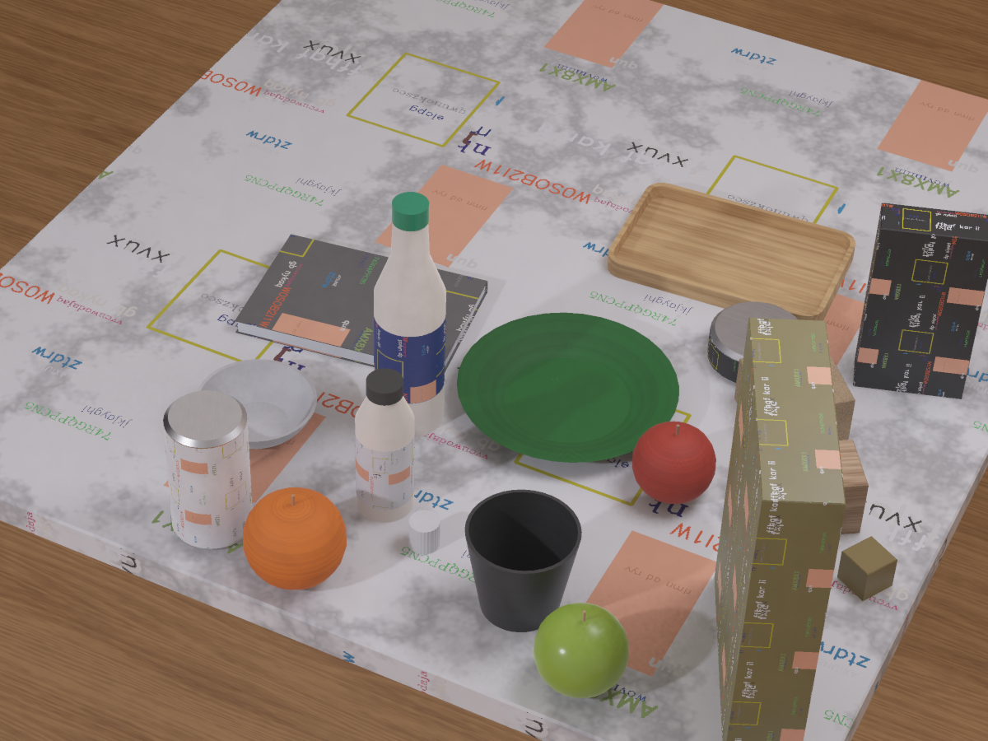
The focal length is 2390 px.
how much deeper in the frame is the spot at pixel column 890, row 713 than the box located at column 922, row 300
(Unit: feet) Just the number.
2.4
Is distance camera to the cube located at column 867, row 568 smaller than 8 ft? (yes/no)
Yes.
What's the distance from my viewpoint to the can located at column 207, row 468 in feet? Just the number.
6.1
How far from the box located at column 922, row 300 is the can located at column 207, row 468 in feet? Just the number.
2.1
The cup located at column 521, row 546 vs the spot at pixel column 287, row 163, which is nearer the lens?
cup located at column 521, row 546
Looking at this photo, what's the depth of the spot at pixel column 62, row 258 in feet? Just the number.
7.2
